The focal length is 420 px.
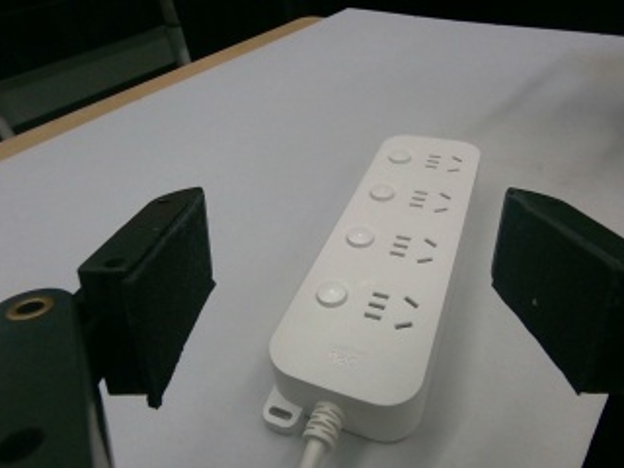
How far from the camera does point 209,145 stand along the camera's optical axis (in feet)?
1.316

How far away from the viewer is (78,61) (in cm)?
166.7

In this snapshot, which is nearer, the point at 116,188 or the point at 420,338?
the point at 420,338

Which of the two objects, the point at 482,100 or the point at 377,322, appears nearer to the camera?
the point at 377,322

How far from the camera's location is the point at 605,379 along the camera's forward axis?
0.248 feet

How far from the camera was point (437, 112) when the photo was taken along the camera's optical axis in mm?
399

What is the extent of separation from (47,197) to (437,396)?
343 millimetres

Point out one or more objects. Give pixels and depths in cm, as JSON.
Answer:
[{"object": "power strip", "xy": [369, 283], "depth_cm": 20.7}]

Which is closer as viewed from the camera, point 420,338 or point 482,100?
point 420,338

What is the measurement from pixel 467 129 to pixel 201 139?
0.247m

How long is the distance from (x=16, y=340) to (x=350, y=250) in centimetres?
17.5

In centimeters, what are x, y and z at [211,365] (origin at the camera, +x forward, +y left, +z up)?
(21.7, 5.1, -6.7)

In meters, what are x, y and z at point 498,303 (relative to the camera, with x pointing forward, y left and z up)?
(0.224, -0.100, -0.037)

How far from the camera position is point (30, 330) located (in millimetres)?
66

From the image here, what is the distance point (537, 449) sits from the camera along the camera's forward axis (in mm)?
167

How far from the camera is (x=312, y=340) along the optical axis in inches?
7.32

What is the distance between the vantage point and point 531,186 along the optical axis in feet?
0.974

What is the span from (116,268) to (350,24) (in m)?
0.684
